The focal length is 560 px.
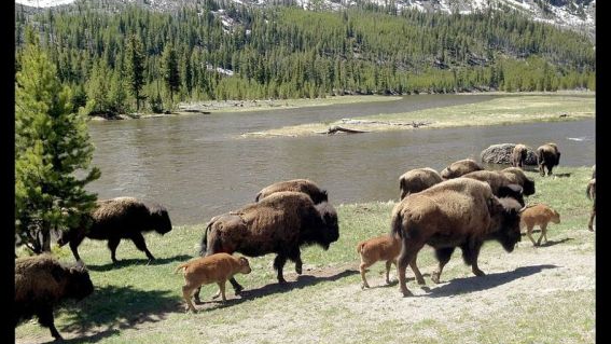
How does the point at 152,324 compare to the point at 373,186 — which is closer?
the point at 152,324

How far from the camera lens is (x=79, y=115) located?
1712 cm

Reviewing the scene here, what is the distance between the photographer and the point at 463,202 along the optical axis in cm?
1350

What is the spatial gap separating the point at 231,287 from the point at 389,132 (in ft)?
183

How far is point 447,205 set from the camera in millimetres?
13204

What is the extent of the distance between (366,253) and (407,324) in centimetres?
387

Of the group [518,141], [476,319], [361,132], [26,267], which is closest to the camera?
[476,319]

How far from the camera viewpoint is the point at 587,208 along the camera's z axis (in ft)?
77.7

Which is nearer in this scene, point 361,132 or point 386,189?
point 386,189

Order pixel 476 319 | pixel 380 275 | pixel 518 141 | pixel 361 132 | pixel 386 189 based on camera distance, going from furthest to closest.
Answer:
pixel 361 132 > pixel 518 141 > pixel 386 189 > pixel 380 275 > pixel 476 319

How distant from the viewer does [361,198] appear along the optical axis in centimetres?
3344

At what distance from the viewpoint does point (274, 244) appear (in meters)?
16.1

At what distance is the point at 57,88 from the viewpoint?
640 inches

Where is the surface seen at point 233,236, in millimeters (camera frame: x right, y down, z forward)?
(-1985, 1778, 15485)

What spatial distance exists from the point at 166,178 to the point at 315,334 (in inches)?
1328

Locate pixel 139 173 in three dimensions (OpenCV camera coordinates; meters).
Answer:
(-13.33, 0.09, 45.24)

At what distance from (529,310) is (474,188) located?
14.4 ft

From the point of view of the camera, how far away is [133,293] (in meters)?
16.0

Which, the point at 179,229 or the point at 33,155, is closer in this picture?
the point at 33,155

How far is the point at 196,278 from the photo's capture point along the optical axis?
13740 millimetres

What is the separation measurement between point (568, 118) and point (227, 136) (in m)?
46.1

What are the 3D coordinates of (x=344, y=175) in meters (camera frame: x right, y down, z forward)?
(2.87, 0.24, 41.66)

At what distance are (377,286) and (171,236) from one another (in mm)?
12124
